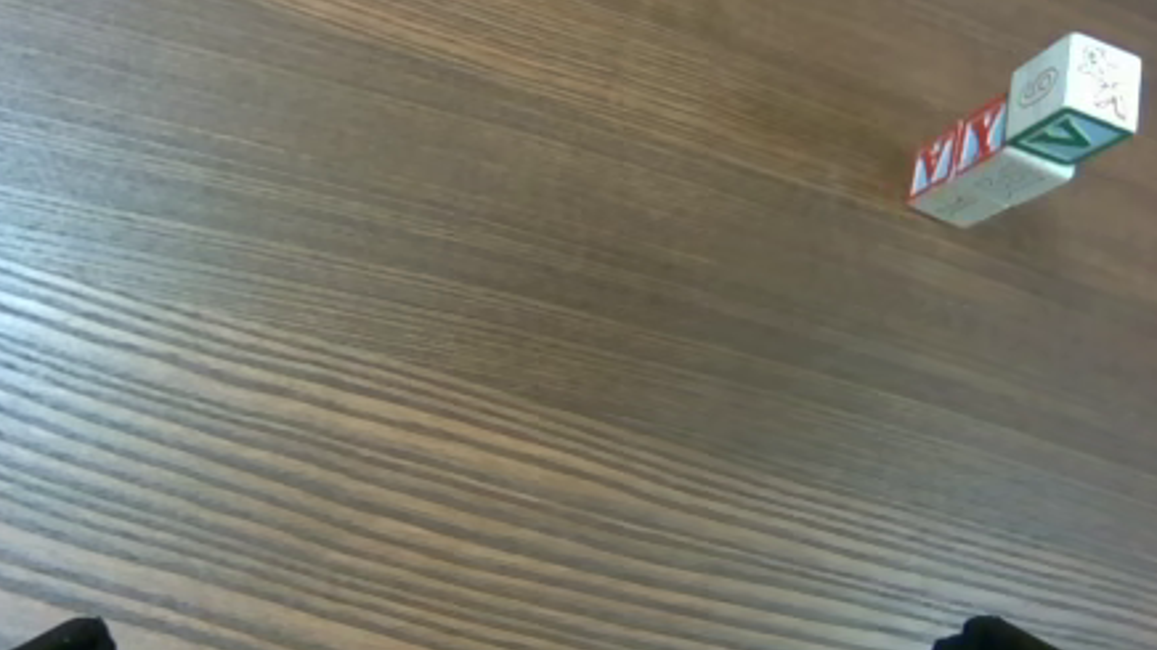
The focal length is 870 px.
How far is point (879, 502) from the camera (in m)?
0.34
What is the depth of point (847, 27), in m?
0.39
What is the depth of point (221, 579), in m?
0.28
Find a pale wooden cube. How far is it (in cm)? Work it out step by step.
Location: (1073, 120)
Opposite edges: (1074, 33), (1074, 163)
Apparent size = 163 - 33 = 130 px
True size ~ 4.5 cm
Depth = focal length * true size / apparent size = 870 * 4.5 / 130 = 30.1 cm
